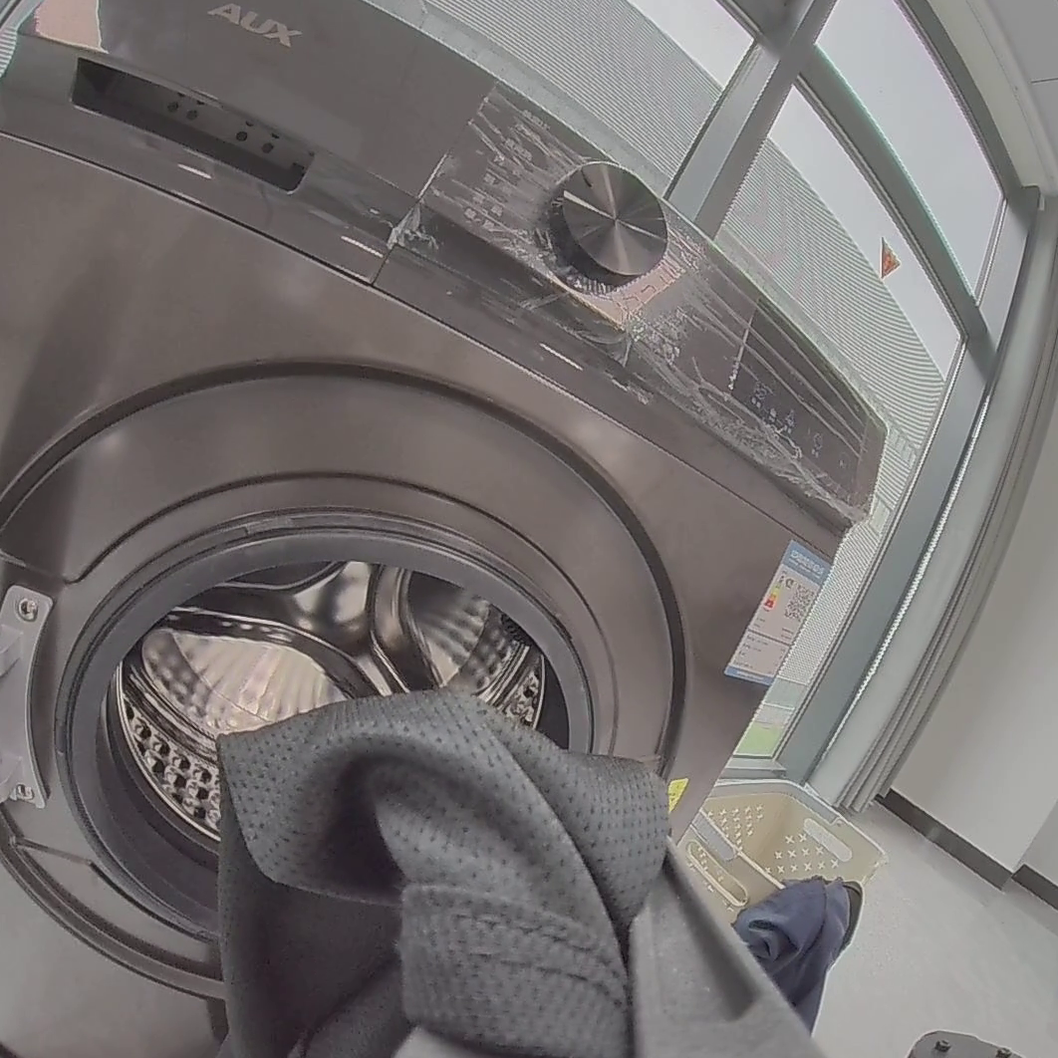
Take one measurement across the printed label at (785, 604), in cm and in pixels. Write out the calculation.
True size ~ 11.3 cm
Edges: (747, 679), (813, 552)
Apparent size = sqrt((813 - 747)**2 + (679 - 552)**2) = 143 px
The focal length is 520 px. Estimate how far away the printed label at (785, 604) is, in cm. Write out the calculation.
Distance = focal length * true size / apparent size = 520 * 11.3 / 143 = 41.1 cm
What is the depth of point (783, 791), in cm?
92.5
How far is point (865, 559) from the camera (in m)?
1.889
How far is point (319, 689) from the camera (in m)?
0.531
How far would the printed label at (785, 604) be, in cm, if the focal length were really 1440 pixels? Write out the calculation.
Distance = focal length * true size / apparent size = 1440 * 11.3 / 143 = 113.8 cm
